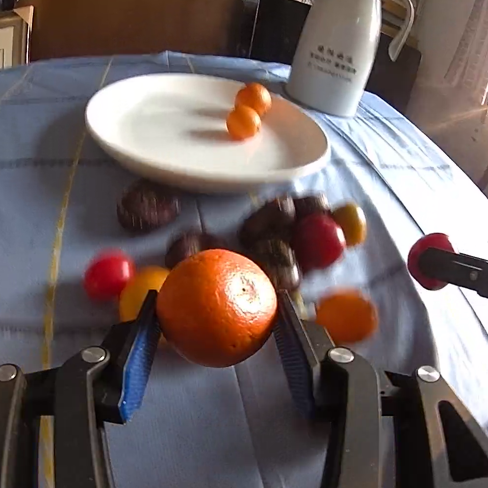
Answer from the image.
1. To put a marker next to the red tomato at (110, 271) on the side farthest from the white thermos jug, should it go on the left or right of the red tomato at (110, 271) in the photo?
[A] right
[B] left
B
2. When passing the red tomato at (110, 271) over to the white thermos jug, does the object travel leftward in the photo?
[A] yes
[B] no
B
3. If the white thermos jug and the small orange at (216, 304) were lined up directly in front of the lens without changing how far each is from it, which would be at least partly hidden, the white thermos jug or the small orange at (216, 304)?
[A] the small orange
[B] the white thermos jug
B
